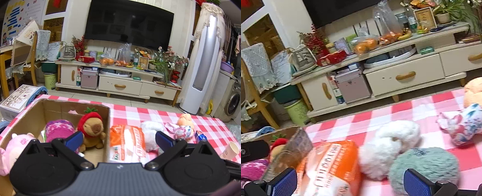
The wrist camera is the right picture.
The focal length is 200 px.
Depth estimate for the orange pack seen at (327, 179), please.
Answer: It's 0.228 m away.
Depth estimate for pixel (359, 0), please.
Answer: It's 1.367 m away.
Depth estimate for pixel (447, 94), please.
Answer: It's 0.432 m away.
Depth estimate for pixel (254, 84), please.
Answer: It's 1.422 m away.
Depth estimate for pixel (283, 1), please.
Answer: It's 1.512 m away.
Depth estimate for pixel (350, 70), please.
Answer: It's 1.350 m away.
